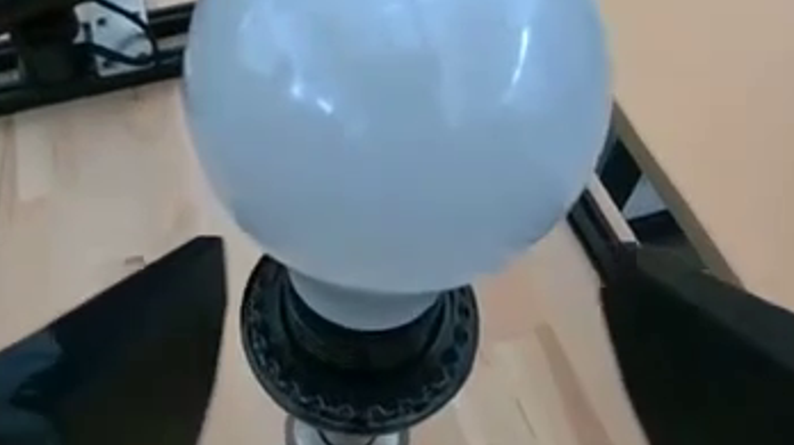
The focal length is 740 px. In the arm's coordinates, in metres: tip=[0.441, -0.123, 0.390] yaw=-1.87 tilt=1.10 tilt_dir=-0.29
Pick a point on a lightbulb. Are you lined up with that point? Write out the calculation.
Lightbulb: pixel (398, 76)
Where the gripper would land, going straight down: (419, 262)
Error right in the image ≈ -0.004 m
Error up in the image ≈ 0.001 m
Image right, in the arm's axes = (cos(yaw), sin(yaw)) = (cos(-1.87), sin(-1.87)) = (-0.295, -0.956)
Image up, in the arm's axes = (-sin(yaw), cos(yaw)) = (0.956, -0.295)
Move = error right × image right + error up × image up = -0.004 × (-0.295, -0.956) + 0.001 × (0.956, -0.295) = (0.002, 0.004) m
Target = tip + move = (0.441, -0.123) + (0.002, 0.004) = (0.443, -0.119) m
Distance to move = √(0.002² + 0.004²) = 0.004 m
Lined up (within 0.02 m)? 0.004 < 0.02, so yes
